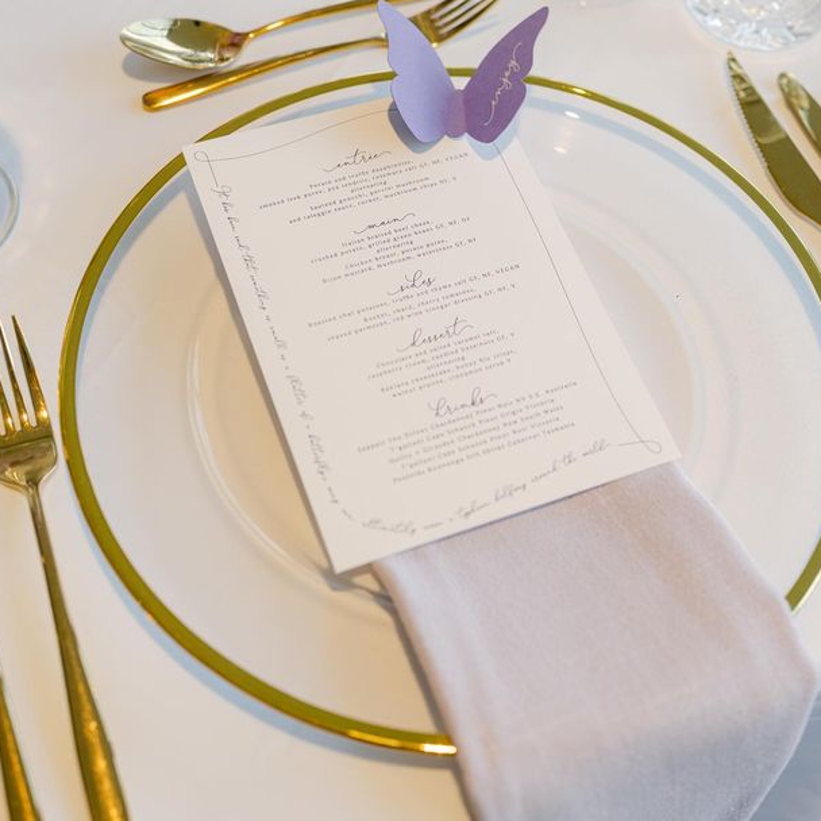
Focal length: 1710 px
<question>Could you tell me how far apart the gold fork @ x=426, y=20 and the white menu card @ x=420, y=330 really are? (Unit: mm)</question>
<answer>around 193 mm</answer>
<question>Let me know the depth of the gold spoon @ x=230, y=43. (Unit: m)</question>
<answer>around 0.813 m</answer>
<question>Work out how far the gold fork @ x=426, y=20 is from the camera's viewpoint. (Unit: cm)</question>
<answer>around 83.0 cm</answer>
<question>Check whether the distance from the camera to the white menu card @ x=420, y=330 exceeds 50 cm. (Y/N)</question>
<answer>Y</answer>
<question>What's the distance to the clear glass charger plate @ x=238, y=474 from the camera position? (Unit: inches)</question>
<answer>around 26.8 in</answer>
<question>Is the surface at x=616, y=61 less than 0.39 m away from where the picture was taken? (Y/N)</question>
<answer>N</answer>
